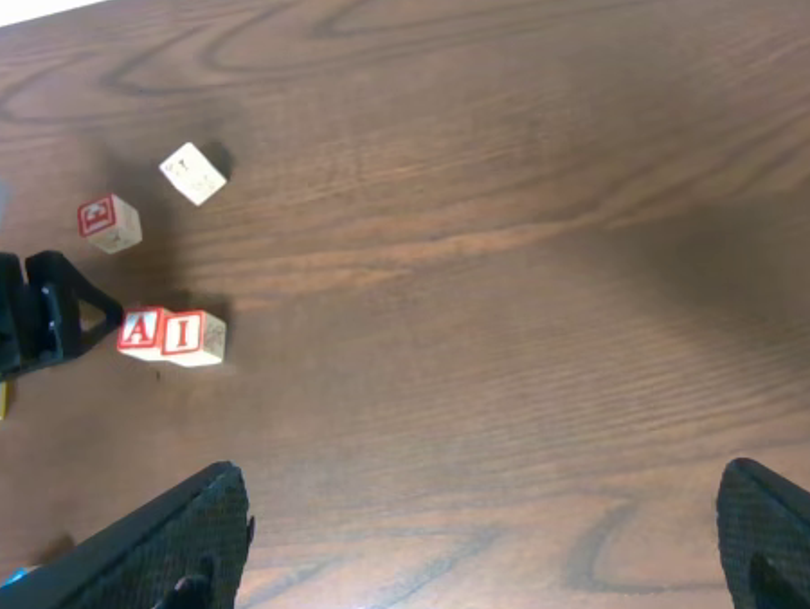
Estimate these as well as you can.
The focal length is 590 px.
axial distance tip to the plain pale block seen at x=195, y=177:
36.3 cm
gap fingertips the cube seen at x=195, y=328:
35.3 cm
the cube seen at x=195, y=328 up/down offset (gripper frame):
11.5 cm down
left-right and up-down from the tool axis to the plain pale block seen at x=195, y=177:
21.4 cm to the left, 3.3 cm down
